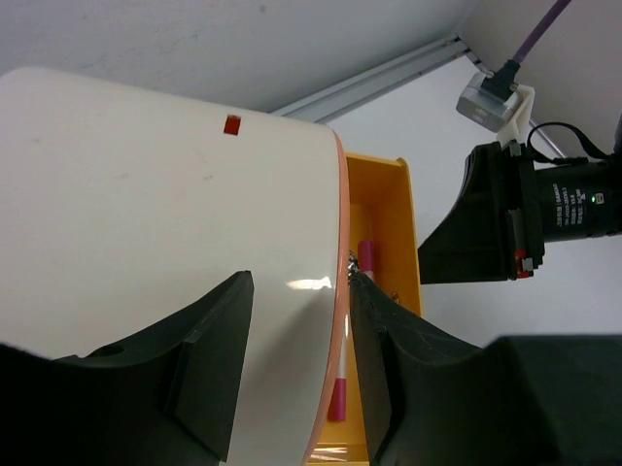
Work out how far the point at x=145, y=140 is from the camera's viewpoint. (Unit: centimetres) The point at x=145, y=140 sits about 17.1cm away.
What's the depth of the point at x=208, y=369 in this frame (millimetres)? I'd estimate 92mm.
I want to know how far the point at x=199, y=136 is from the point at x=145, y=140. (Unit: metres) approx 0.024m
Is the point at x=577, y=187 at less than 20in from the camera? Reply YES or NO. YES
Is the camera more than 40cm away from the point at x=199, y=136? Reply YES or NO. NO
